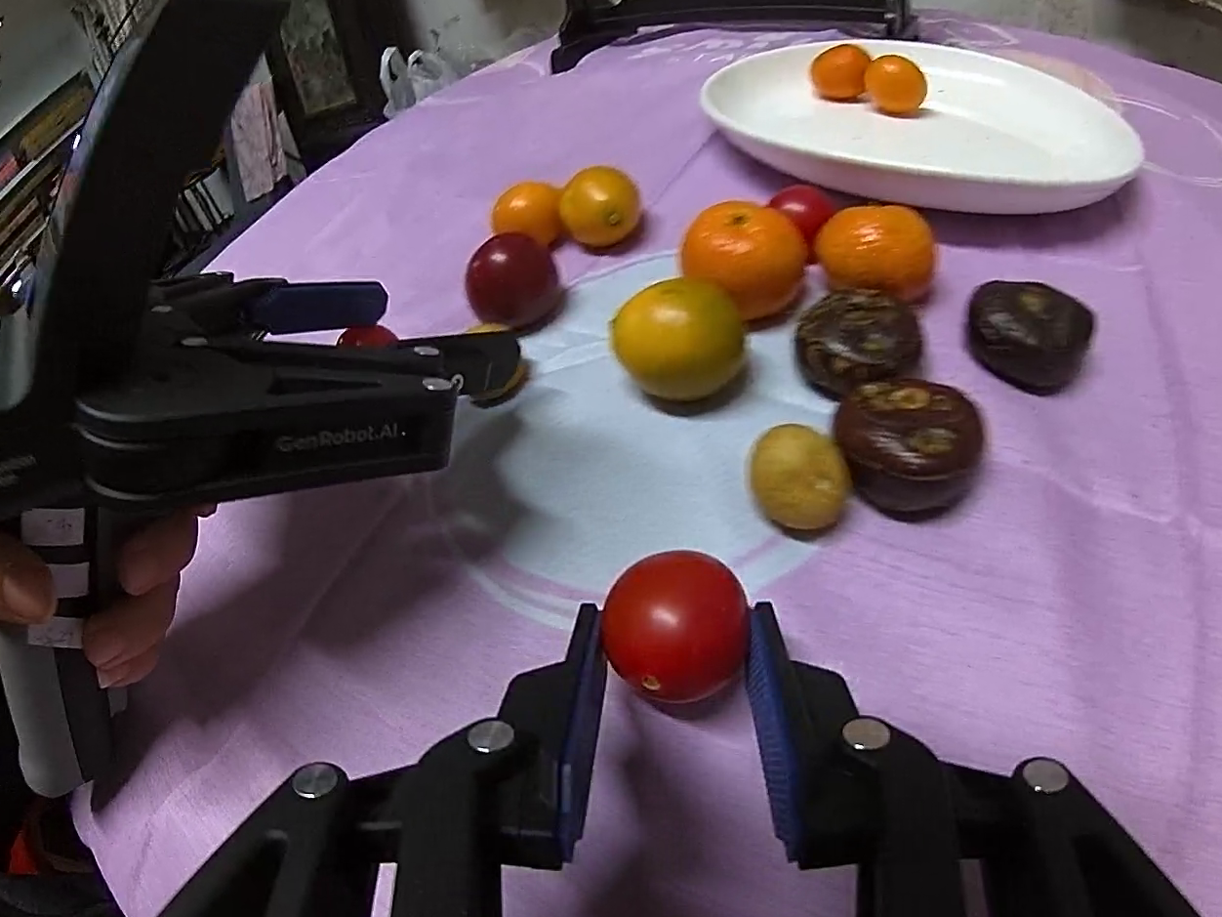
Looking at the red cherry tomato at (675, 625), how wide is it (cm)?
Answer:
approximately 2.6 cm
